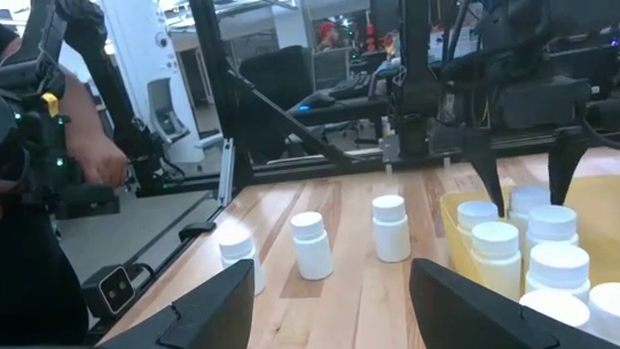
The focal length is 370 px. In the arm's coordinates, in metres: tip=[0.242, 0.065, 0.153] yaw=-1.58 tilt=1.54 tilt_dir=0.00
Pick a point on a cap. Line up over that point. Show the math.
Cap: pixel (560, 260)
Going straight down, the gripper lands: below the picture
Offset right in the picture: about 0.163 m
Offset up in the picture: about 0.138 m
Picture right, in the arm's axes = (cos(yaw), sin(yaw)) = (cos(-1.58), sin(-1.58)) = (-0.009, -1.000)
Picture up, in the arm's axes = (-sin(yaw), cos(yaw)) = (1.000, -0.009)
Move = offset right * picture right + offset up * picture up = 0.163 * (-0.009, -1.000) + 0.138 * (1.000, -0.009) = (0.137, -0.164) m
Goal = tip + move = (0.242, 0.065) + (0.137, -0.164) = (0.379, -0.099) m
Length of the move = sqrt(0.137^2 + (-0.164)^2) = 0.214 m
Lined up already (within 0.02 m)? 0.214 >= 0.02, so no
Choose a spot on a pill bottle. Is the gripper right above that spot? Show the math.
Pill bottle: pixel (496, 254)
Going straight down, the gripper lands: below the picture
Offset right in the picture: about 0.138 m
Offset up in the picture: about 0.180 m
Picture right, in the arm's axes = (cos(yaw), sin(yaw)) = (cos(-1.58), sin(-1.58)) = (-0.009, -1.000)
Picture up, in the arm's axes = (-sin(yaw), cos(yaw)) = (1.000, -0.009)
Move = offset right * picture right + offset up * picture up = 0.138 * (-0.009, -1.000) + 0.180 * (1.000, -0.009) = (0.179, -0.140) m
Goal = tip + move = (0.242, 0.065) + (0.179, -0.140) = (0.421, -0.075) m
Length of the move = sqrt(0.179^2 + (-0.140)^2) = 0.227 m
Lined up (within 0.02 m)? 0.227 >= 0.02, so no
